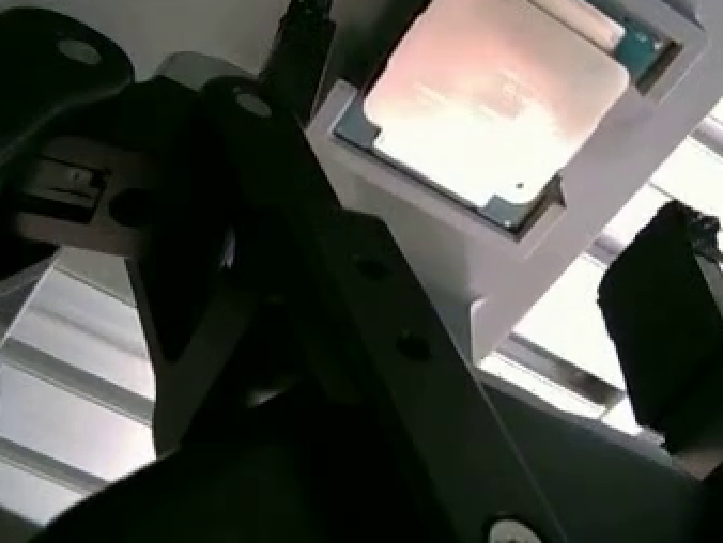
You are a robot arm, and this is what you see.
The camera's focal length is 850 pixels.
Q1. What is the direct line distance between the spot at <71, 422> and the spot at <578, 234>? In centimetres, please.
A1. 16.0cm

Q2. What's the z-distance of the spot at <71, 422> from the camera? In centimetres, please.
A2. 26.3cm

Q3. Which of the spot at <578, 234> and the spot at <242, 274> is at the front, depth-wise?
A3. The spot at <242, 274>

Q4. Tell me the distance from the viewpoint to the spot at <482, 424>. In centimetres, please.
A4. 7.4cm

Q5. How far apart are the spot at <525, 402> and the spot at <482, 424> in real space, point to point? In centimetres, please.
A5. 1.5cm

